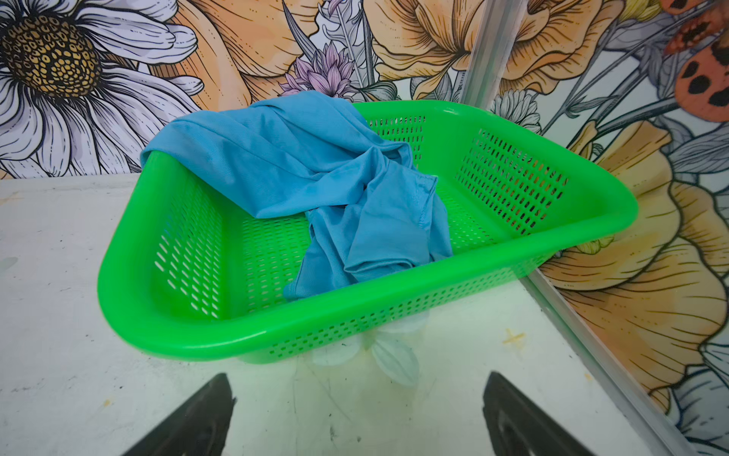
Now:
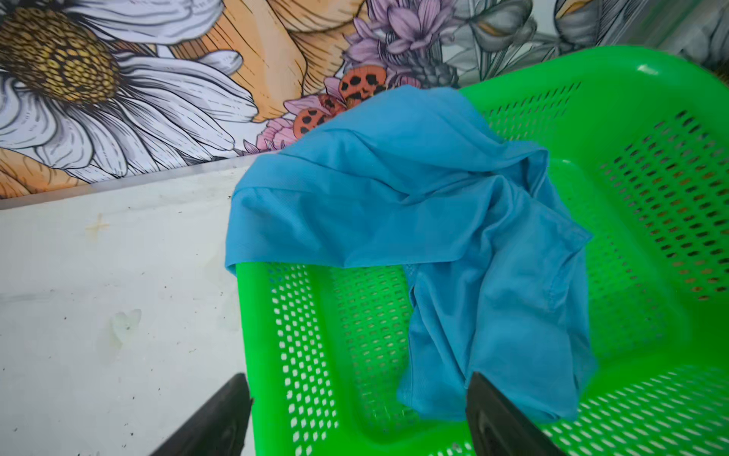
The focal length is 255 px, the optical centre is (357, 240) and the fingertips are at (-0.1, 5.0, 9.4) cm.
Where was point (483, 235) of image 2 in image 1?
[368, 187]
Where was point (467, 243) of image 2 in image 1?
[354, 190]
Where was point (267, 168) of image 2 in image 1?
[200, 114]
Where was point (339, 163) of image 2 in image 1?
[259, 129]
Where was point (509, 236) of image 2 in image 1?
[383, 183]
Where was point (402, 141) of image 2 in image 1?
[306, 115]
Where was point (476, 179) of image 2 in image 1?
[363, 157]
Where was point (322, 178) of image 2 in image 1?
[245, 135]
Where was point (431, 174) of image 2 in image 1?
[330, 153]
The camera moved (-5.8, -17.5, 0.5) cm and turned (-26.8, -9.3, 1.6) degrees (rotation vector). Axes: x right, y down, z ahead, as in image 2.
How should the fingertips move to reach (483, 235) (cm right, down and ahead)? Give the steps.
Same point in image 1: (368, 187)
Lens distortion: small
Without the rotation = (368, 187) rotated by (26.8, 9.3, -1.6) degrees = (415, 32)
Parallax in y = 32 - 235 = -203 px
Pixels from centre = 32 - 240 = -208 px
Depth = (focal length × move down - pixels from centre × move ahead) / parallax = (255 × (-17.5) - (-208) × 0.5) / (-203) = (-4462.5 - (-104)) / (-203) = -4358.5 / (-203) = 21.5 cm
Right of the camera = (x - centre x) × depth / focal length = (483 - 357) × 21.5 / 255 = 10.6 cm
Down from the camera = (y - centre y) × depth / focal length = (235 - 240) × 21.5 / 255 = -0.4 cm
From the fingertips = (right, down, depth) - fingertips = (10.6, -0.4, 21.5) - (-0.1, 5.0, 9.4) = (10.7, -5.4, 12.1) cm
Between the fingers? no
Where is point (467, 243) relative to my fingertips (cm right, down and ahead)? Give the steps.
Same point in image 1: (354, 190)
Lens distortion: small
Without the rotation = (354, 190) rotated by (26.8, 9.3, -1.6) degrees = (397, 39)
Parallax in y = 39 - 243 = -204 px
Pixels from centre = 39 - 240 = -201 px
Depth = (focal length × move down - pixels from centre × move ahead) / parallax = (255 × (-17.5) - (-201) × 0.5) / (-204) = (-4462.5 - (-100.5)) / (-204) = -4362 / (-204) = 21.4 cm
Right of the camera = (x - centre x) × depth / focal length = (467 - 357) × 21.4 / 255 = 9.2 cm
Down from the camera = (y - centre y) × depth / focal length = (243 - 240) × 21.4 / 255 = 0.3 cm
From the fingertips = (right, down, depth) - fingertips = (9.2, 0.3, 21.4) - (-0.1, 5.0, 9.4) = (9.3, -4.7, 12.0) cm
Between the fingers? no
